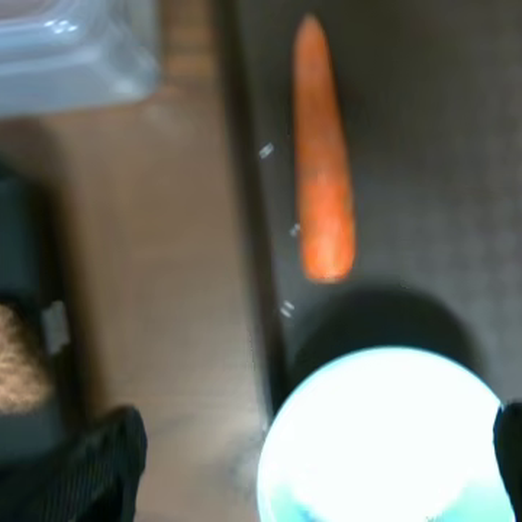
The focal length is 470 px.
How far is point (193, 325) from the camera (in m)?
0.261
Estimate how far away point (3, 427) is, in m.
0.258
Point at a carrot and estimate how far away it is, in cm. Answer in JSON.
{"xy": [322, 164], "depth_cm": 23.3}
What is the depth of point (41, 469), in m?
0.066
